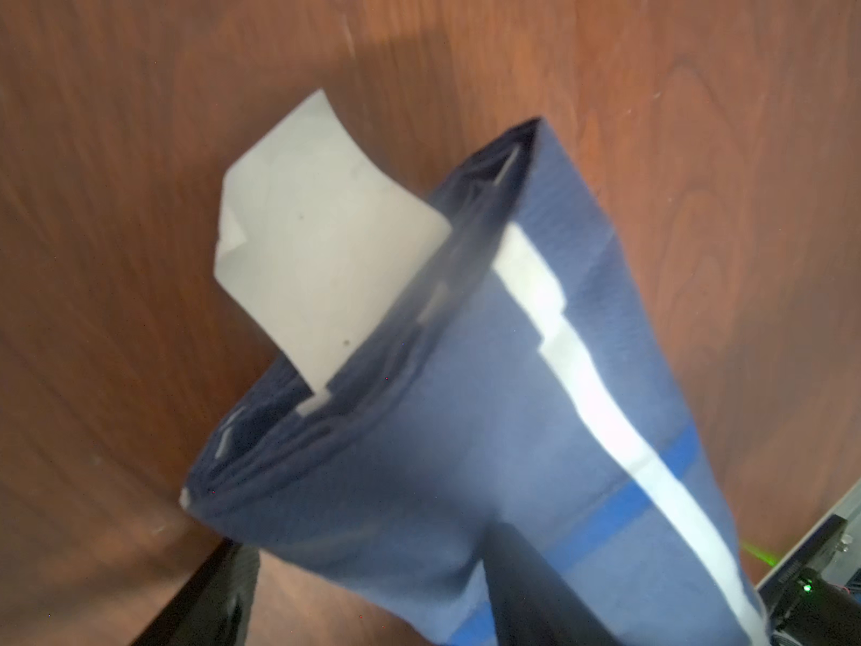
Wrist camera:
### How much space is there between your fingertips and the white label at x=318, y=252, in cm? Reply in plain English.
The gap between the jaw tips and the white label at x=318, y=252 is about 6.8 centimetres.

